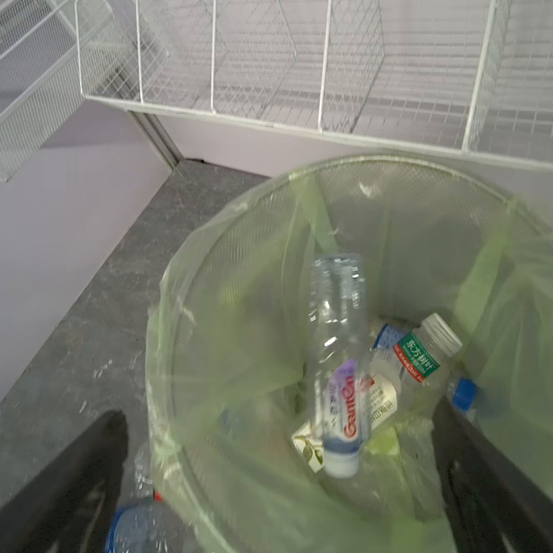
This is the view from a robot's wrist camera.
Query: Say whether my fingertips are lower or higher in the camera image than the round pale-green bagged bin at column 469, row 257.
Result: lower
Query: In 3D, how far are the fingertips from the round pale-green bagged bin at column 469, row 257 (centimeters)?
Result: 25.6 cm
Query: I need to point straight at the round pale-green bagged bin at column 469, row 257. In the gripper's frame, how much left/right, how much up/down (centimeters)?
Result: 15.7 cm to the right; 6.8 cm down
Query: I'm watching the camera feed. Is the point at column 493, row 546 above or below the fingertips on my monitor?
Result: below
